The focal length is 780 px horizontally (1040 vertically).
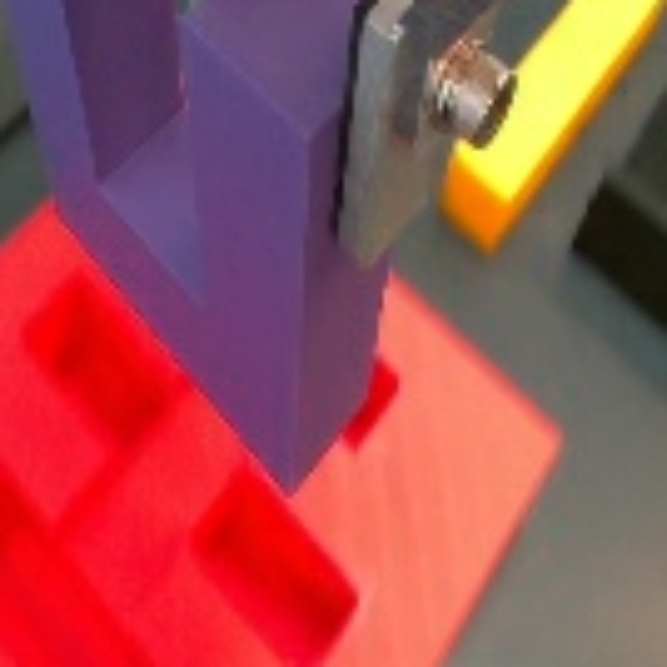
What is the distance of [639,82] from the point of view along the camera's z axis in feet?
1.69

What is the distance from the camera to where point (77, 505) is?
0.31 metres

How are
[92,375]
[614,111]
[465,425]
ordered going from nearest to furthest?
[465,425], [92,375], [614,111]

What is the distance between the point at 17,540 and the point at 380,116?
28.1 cm

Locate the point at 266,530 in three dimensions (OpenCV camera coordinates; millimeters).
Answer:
(-30, 65, 343)

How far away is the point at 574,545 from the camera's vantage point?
1.254 ft

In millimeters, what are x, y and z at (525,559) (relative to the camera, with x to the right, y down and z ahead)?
(88, 79, 377)

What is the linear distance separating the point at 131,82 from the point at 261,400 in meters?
0.07

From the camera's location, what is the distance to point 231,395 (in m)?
0.19

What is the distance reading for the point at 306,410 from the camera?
0.575 ft

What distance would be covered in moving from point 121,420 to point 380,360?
4.91 inches

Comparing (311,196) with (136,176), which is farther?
(136,176)

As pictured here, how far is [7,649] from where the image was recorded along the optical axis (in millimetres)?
289

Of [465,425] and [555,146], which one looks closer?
[465,425]

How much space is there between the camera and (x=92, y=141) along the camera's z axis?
0.19m

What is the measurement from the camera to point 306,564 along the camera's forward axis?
0.33 m

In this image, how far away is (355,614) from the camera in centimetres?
30.1

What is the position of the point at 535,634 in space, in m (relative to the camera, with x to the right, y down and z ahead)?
(0.090, 0.101, 0.363)

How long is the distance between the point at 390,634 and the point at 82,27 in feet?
0.68

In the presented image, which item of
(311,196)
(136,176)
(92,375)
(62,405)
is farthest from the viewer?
(92,375)

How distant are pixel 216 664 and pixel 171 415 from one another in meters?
0.08

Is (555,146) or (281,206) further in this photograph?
(555,146)

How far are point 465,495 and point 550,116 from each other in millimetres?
191
